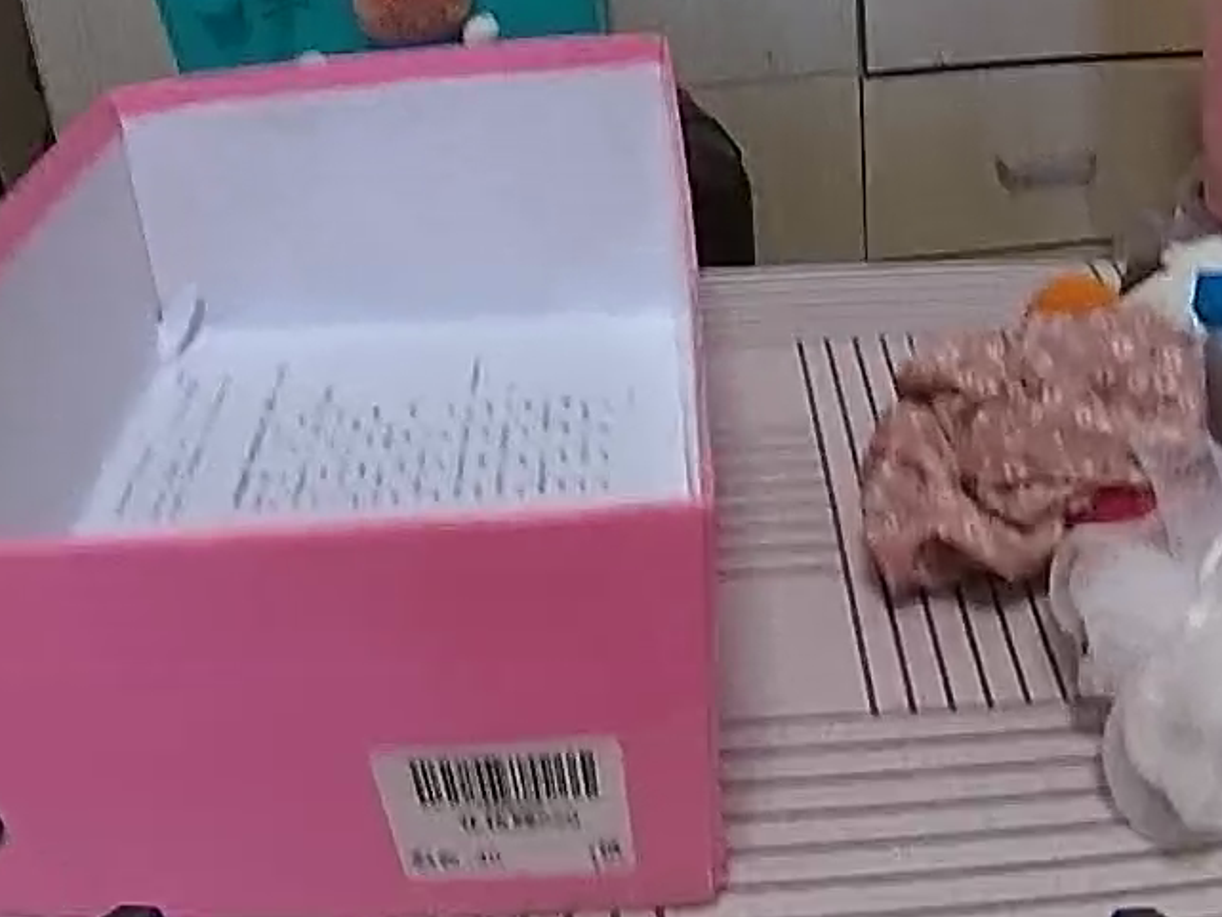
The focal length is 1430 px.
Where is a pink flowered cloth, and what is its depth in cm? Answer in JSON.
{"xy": [1005, 429], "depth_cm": 35.5}
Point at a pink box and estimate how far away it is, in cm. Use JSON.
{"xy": [252, 542], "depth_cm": 24.4}
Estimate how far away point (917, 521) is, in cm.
36.9
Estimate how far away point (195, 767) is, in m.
0.279
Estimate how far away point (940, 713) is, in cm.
35.4
